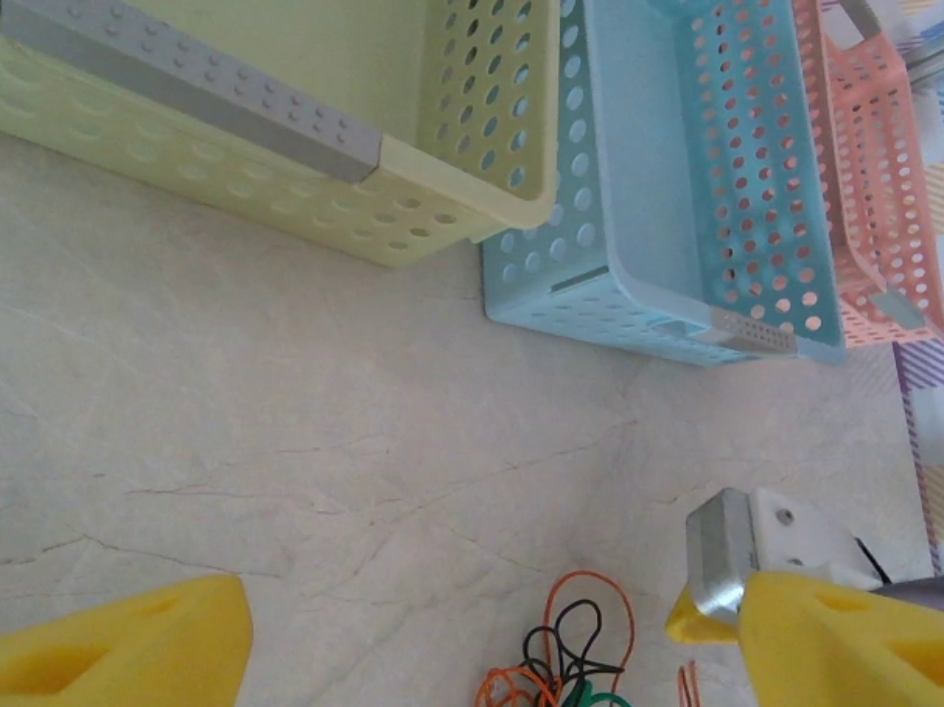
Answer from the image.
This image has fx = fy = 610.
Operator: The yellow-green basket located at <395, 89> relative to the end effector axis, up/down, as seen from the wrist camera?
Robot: up 2.7 inches
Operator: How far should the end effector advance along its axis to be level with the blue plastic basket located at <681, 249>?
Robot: 13.0 inches
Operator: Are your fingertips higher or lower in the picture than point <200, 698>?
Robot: higher
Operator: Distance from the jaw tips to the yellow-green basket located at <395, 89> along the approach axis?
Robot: 9.1 inches
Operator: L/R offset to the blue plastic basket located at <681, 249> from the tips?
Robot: right 5.0 inches
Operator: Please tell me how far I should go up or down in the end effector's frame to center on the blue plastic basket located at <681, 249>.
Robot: down 1.2 inches
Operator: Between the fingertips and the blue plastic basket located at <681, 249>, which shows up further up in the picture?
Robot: the blue plastic basket located at <681, 249>
